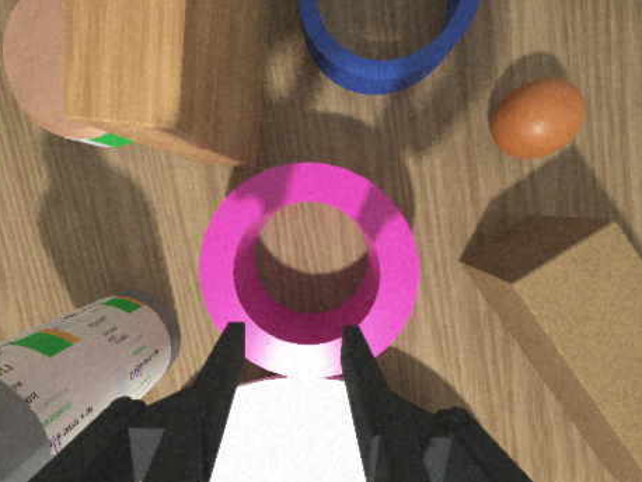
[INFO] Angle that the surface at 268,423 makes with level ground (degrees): 0
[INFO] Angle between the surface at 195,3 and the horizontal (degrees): 90
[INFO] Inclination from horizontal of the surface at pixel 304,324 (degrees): 90
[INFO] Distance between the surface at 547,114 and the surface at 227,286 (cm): 17.8
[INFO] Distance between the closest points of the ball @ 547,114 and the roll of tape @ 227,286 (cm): 6.9
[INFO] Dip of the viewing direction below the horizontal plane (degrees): 83
